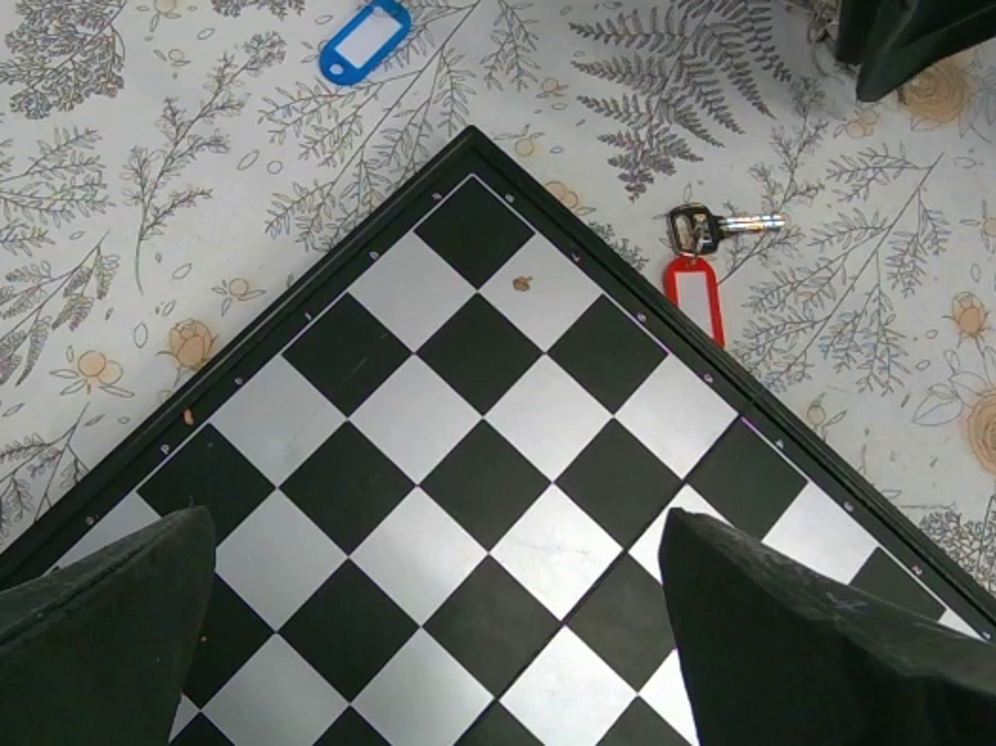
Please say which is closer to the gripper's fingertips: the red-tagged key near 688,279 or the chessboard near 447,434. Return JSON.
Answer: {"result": "chessboard"}
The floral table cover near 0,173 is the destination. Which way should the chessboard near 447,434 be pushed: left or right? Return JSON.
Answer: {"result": "left"}
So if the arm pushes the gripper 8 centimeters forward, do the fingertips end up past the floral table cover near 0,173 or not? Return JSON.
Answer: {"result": false}
